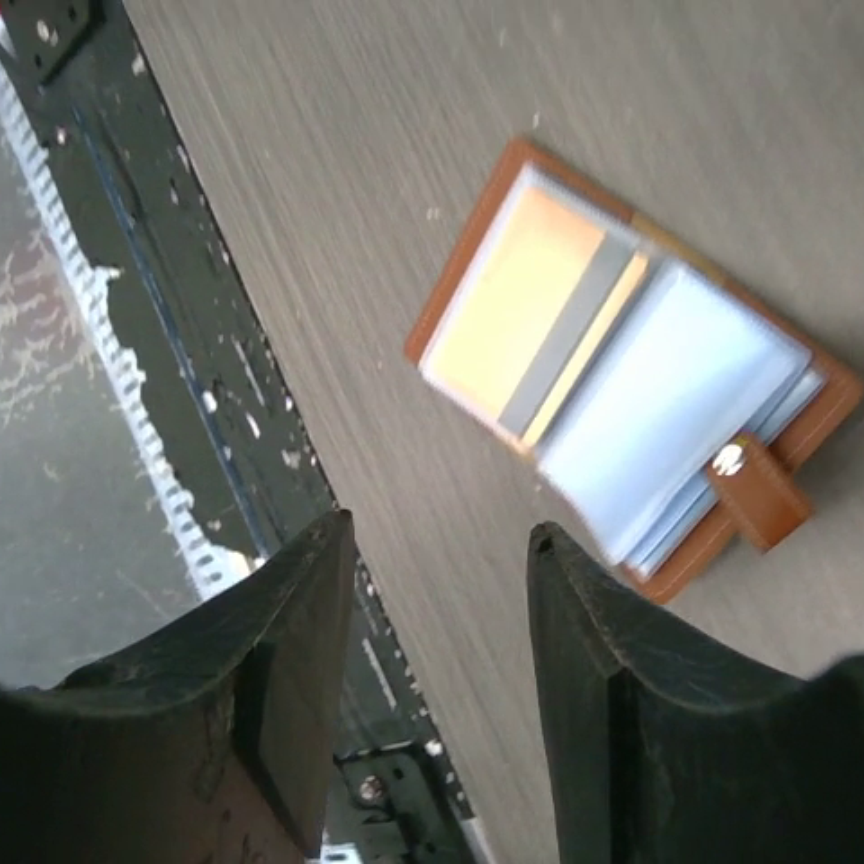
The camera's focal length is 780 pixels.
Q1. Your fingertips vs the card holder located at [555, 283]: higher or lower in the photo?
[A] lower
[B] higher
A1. [A]

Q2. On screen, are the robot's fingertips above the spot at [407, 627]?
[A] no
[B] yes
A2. [B]

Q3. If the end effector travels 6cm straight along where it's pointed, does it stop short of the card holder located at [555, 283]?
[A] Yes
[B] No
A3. [A]

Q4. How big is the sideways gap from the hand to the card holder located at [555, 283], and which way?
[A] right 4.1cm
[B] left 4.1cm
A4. [A]

